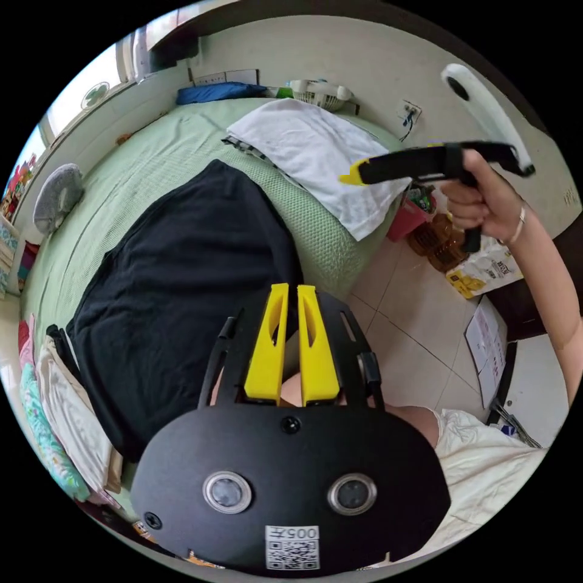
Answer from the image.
From the viewpoint of this photo, the surface at (311, 278) is 347 millimetres away.
In this image, the depth of the surface at (214, 172) is roughly 347 millimetres.
In this image, the surface at (446, 277) is behind the surface at (280, 155) by roughly 704 millimetres.
The distance between the lens and the surface at (195, 275) is 301 millimetres.
In camera coordinates, the surface at (209, 158) has a depth of 387 millimetres.
Relative to the camera, the surface at (351, 161) sits at a depth of 310 millimetres.
